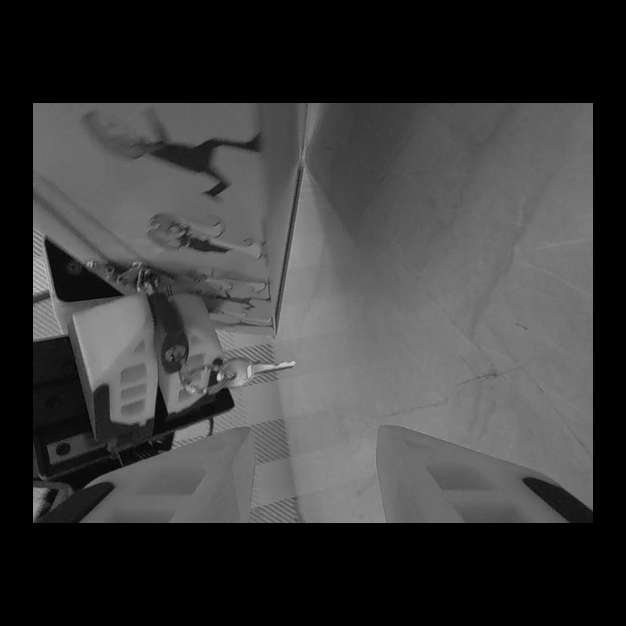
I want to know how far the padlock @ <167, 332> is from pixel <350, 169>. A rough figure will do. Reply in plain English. Measured in 3D, the distance from the padlock @ <167, 332> to pixel <350, 169> is 16cm.
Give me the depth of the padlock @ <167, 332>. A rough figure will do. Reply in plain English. The padlock @ <167, 332> is at a depth of 13cm.
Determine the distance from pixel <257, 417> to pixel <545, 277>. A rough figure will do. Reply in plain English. Between pixel <257, 417> and pixel <545, 277>, the distance is 74cm.
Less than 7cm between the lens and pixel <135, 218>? no
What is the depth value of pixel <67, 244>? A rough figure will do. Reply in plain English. The estimated depth of pixel <67, 244> from the camera is 13cm.
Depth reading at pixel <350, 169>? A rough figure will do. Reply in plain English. The photo places pixel <350, 169> at a depth of 23cm.
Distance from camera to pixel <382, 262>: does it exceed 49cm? no
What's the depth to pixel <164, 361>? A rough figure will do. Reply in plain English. The camera is separated from pixel <164, 361> by 14cm.
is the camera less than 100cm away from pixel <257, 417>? yes
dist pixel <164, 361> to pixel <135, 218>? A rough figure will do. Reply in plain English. Pixel <164, 361> and pixel <135, 218> are 6cm apart.
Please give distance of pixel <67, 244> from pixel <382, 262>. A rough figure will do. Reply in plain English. Going straight from pixel <67, 244> to pixel <382, 262> covers 15cm.
